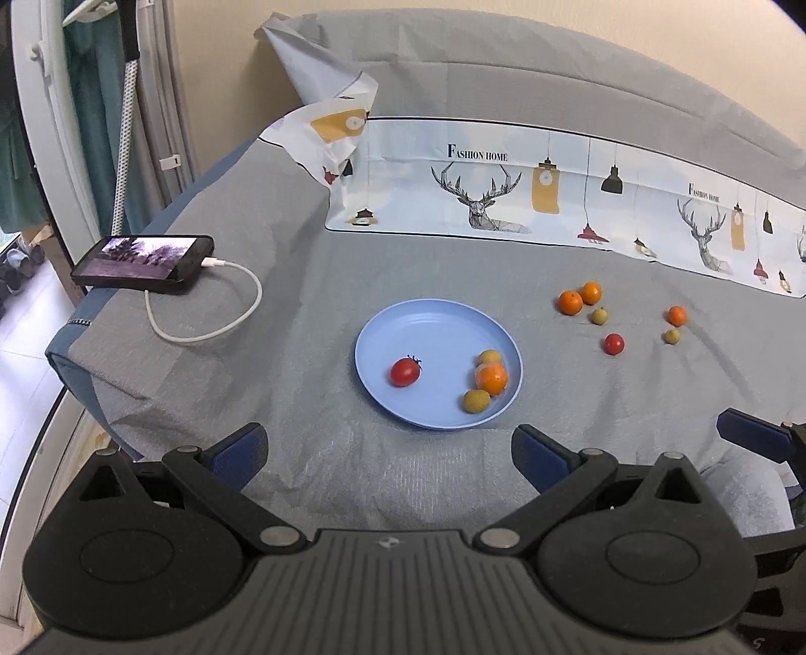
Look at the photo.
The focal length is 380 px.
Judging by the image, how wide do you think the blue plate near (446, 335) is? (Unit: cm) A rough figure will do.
About 19 cm, judging by the image.
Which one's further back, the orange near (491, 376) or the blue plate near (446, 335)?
The blue plate, I'd say.
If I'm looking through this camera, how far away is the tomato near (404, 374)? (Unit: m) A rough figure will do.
The depth is 0.41 m.
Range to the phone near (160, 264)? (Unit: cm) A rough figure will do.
Roughly 29 cm from the viewpoint.
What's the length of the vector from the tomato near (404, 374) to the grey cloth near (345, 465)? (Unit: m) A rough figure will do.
Close to 0.12 m.
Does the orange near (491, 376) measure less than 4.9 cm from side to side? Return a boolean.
true
